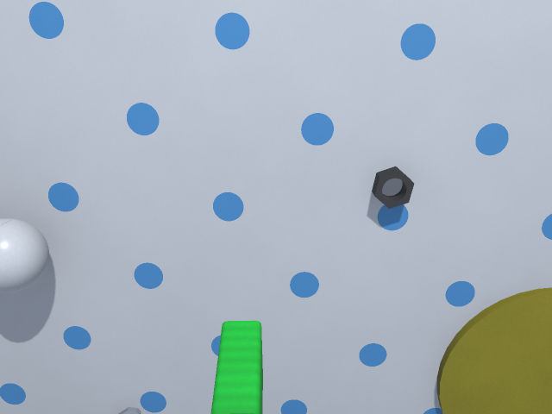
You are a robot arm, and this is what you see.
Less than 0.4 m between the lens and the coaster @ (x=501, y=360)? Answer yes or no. yes
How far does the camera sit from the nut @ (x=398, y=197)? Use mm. about 176 mm
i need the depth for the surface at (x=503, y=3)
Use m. about 0.158 m
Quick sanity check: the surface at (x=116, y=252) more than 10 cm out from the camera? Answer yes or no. yes
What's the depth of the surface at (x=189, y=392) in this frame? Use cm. about 21.2 cm
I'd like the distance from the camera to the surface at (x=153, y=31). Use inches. about 6.4 in
